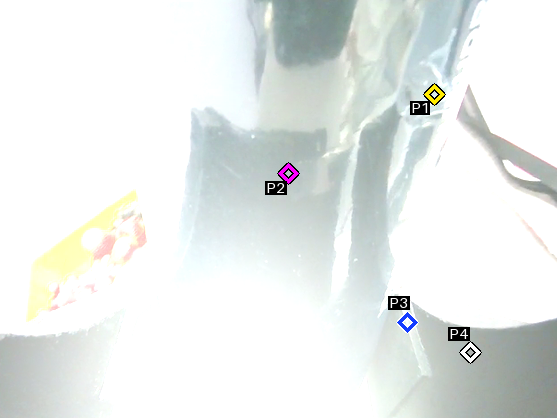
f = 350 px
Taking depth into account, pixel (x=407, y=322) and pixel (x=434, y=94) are 2.0 inches apart.
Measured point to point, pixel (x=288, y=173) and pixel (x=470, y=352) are 1.6 inches apart.
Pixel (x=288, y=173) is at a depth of 2.2 inches.
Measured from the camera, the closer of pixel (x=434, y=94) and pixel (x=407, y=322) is pixel (x=434, y=94).
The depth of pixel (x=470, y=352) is 2.2 inches.
